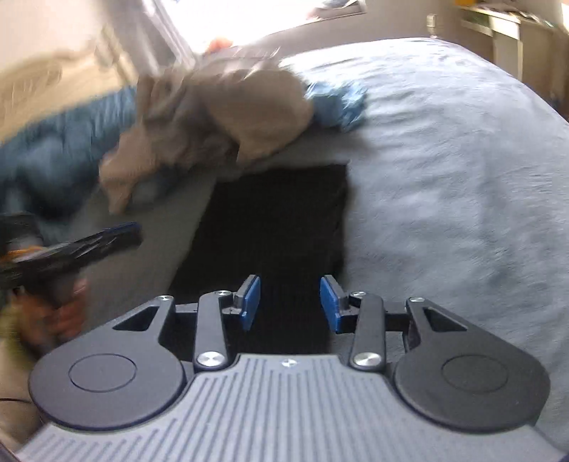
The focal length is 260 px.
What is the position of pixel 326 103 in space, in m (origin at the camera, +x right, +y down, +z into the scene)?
(0.072, -0.245, 0.468)

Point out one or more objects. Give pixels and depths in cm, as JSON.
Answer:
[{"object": "grey-blue bed cover", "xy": [445, 178], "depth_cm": 32.1}, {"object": "blue cloth", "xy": [338, 103], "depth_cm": 46.9}, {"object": "black knit garment", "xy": [277, 220], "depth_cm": 36.0}]

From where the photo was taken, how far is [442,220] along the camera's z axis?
27.6cm

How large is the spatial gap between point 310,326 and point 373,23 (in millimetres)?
2409

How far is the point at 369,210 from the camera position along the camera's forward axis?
0.33m

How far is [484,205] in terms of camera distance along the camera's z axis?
26.8cm

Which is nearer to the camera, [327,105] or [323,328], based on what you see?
[323,328]

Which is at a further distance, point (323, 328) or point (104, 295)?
point (104, 295)

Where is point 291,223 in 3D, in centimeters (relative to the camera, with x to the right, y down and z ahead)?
(0.3, -0.8, 34.8)

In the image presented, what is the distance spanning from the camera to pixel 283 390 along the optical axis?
0.05 m

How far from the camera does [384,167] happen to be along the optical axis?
14.77 inches

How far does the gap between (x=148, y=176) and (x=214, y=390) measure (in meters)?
0.55

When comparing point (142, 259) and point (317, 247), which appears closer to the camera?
point (317, 247)

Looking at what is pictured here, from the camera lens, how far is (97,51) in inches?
42.22

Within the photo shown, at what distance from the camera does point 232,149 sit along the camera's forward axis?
0.51 metres

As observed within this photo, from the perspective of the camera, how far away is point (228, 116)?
44.8 cm

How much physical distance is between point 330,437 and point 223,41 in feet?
8.31

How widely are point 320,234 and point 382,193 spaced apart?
10.3cm
